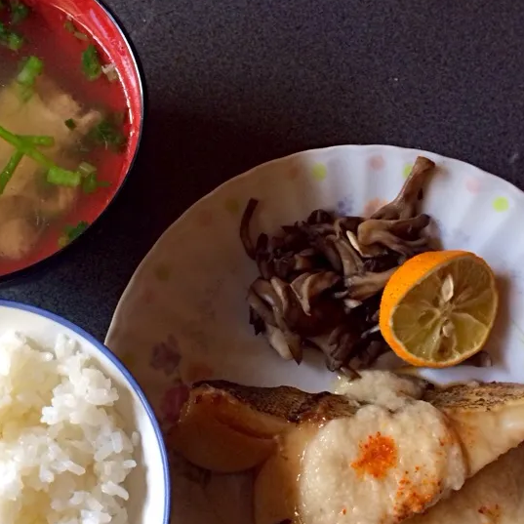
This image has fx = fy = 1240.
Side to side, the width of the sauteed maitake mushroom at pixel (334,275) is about 7 centimetres.
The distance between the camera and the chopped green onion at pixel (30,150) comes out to 41 centimetres.
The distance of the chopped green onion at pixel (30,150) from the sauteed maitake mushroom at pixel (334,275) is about 11 centimetres.
